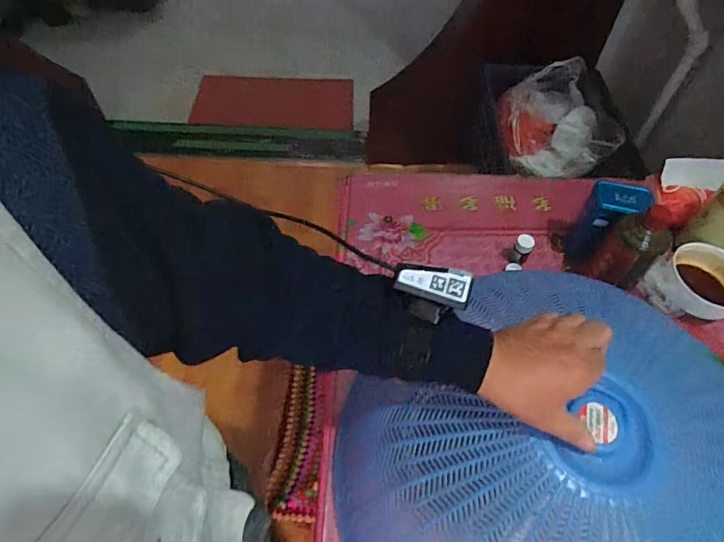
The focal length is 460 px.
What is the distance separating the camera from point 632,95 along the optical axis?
1217 mm

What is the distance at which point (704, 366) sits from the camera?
52.0cm

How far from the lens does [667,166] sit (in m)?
0.777

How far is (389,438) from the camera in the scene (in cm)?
49.9

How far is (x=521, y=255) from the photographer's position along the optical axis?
29.64 inches

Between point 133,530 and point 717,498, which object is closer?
point 133,530

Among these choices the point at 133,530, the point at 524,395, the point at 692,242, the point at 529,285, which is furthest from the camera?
the point at 692,242

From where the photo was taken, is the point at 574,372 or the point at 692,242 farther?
the point at 692,242

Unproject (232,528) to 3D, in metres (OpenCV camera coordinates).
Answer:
(-0.112, 0.227, 0.436)

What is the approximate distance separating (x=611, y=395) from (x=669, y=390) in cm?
7.4

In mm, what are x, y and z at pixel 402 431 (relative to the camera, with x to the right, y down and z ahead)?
(46, 166, 494)

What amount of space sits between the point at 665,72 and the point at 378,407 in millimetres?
1214

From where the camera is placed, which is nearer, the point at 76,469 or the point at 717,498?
the point at 76,469

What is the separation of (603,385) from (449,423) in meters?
0.170

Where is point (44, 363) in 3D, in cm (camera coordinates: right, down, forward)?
(-12.3, 3.5, 19.2)

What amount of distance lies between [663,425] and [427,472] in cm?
24.9

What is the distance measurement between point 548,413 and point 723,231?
0.535m

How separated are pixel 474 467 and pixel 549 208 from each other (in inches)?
22.50

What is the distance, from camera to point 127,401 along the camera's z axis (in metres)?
0.227

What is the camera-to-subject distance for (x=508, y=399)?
405mm

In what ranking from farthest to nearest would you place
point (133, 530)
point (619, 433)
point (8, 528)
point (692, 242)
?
point (692, 242) > point (619, 433) > point (133, 530) > point (8, 528)

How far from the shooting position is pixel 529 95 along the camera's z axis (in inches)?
49.91

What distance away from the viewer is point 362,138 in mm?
2183
